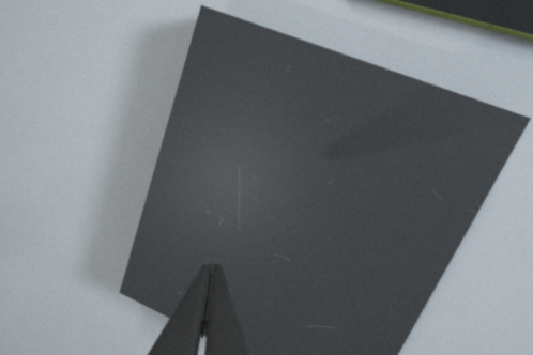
What's the end-effector-frame vertical offset between the gripper's line and the box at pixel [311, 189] (m)? Just the number. Use signs: + is up. -> +0.006
Robot, how far forward along the approach axis is the box from your fingertips (m)? Just the number. -> 0.081
How far across, left or right, is the box from the jaws (m)? Just the number. Count right as positive. -> +0.050
Which direction and how far sideways to align the fingertips with the spot at pixel [154, 186] (m)? Just the number. Use signs: + is right. -> -0.043
What's the camera's distance to the spot at pixel [154, 186] (m)? Just the number. -> 0.256
